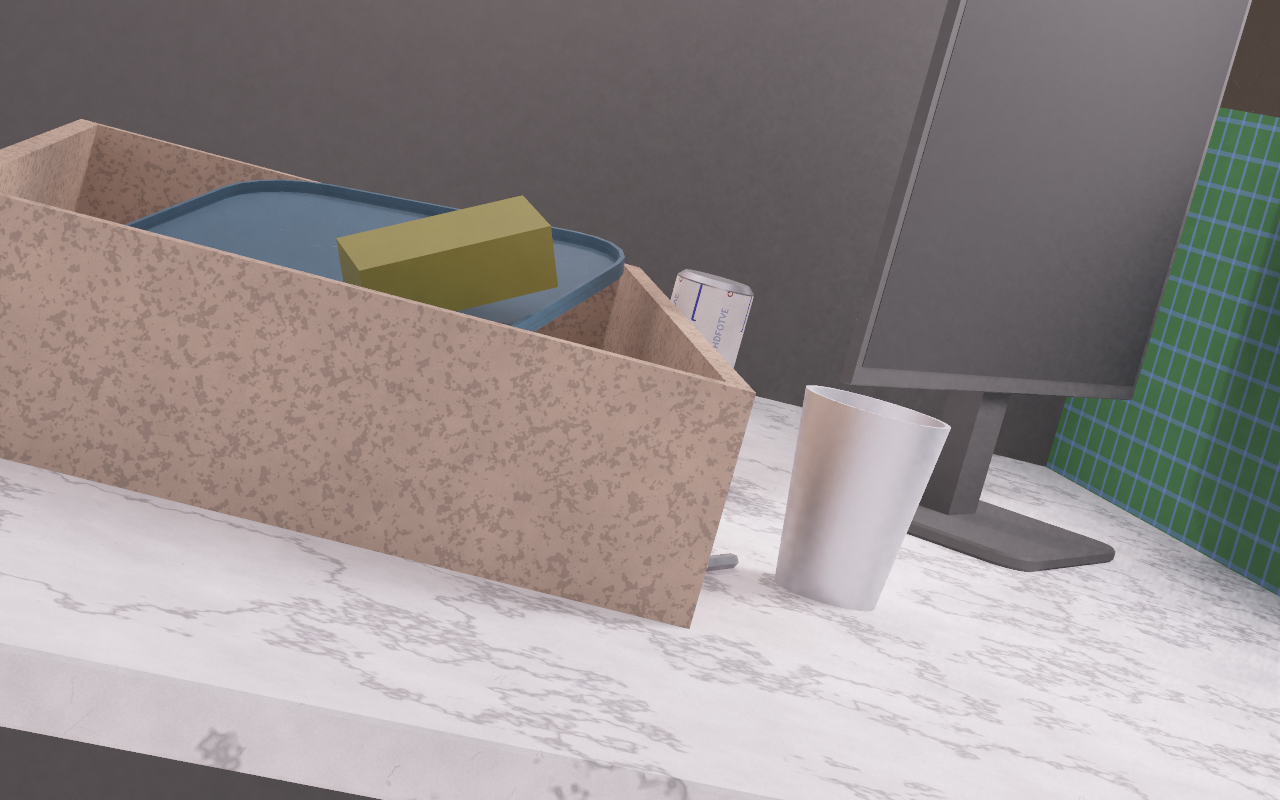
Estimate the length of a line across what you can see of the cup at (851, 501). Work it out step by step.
Real size ~ 6.9 cm
Edges: (790, 484), (912, 518)
Apparent size = sqrt((912 - 790)**2 + (518 - 484)**2) = 127 px
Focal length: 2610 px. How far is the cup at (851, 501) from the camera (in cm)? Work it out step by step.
Distance = focal length * real size / apparent size = 2610 * 6.9 / 127 = 141.8 cm
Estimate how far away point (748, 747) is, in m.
1.071
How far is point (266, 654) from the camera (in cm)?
100.9
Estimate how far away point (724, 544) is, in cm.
153.6
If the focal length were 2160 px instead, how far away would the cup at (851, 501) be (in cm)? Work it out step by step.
Distance = focal length * real size / apparent size = 2160 * 6.9 / 127 = 117.4 cm
